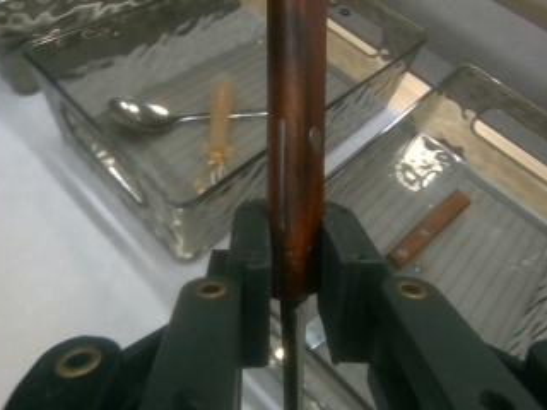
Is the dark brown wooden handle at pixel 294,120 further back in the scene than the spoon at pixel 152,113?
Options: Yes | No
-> No
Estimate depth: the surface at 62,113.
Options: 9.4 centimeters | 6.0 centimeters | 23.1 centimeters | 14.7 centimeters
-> 23.1 centimeters
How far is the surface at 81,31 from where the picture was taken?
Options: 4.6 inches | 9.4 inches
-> 9.4 inches
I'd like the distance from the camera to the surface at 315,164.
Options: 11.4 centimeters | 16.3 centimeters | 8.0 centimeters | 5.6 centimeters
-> 8.0 centimeters
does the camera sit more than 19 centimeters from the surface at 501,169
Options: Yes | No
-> Yes
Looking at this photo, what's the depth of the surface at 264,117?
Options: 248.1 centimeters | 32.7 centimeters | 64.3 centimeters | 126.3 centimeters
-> 32.7 centimeters
